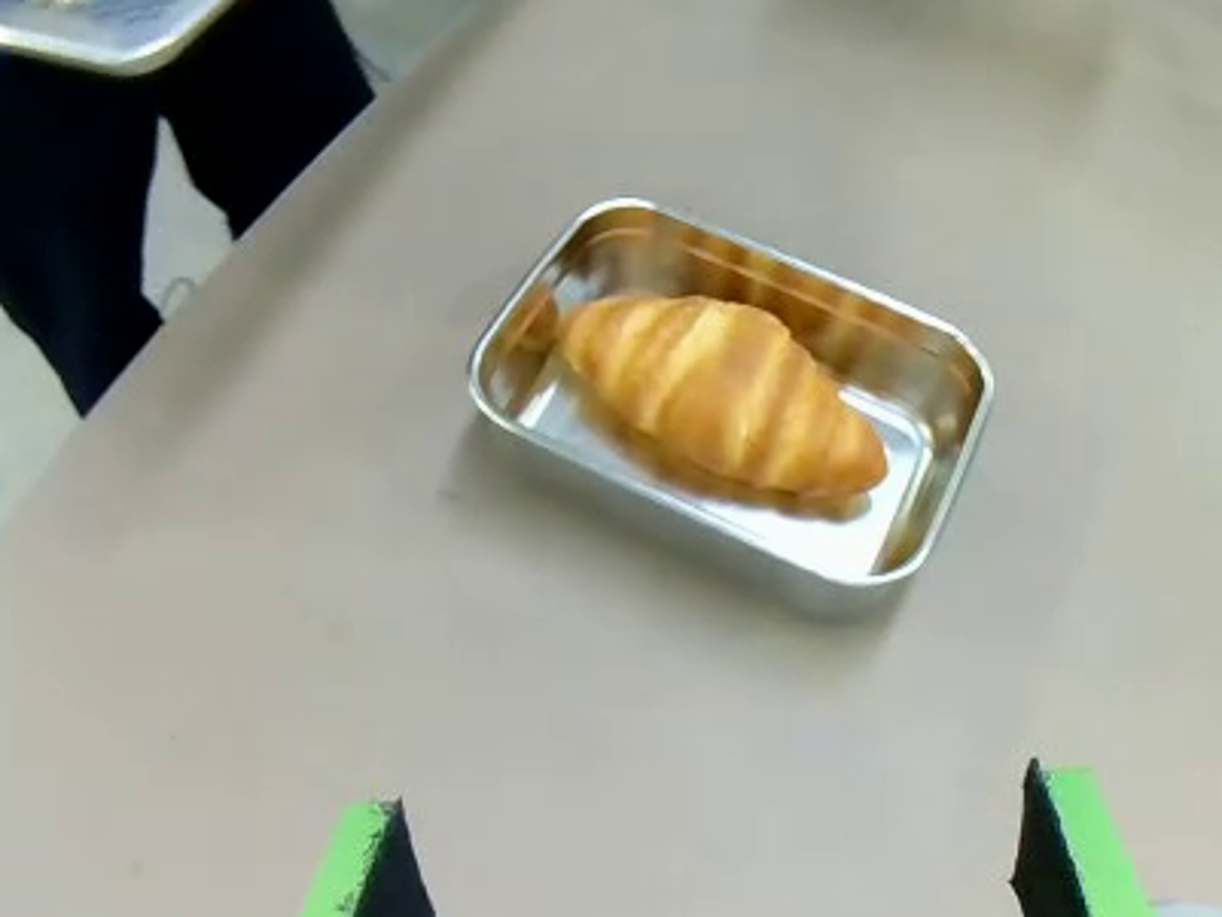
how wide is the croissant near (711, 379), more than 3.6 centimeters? yes
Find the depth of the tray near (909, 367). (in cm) 45.2 centimeters or so.
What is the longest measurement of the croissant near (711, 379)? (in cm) I make the croissant near (711, 379) about 14.1 centimeters.
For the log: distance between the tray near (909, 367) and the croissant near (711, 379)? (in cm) About 8.6 centimeters.
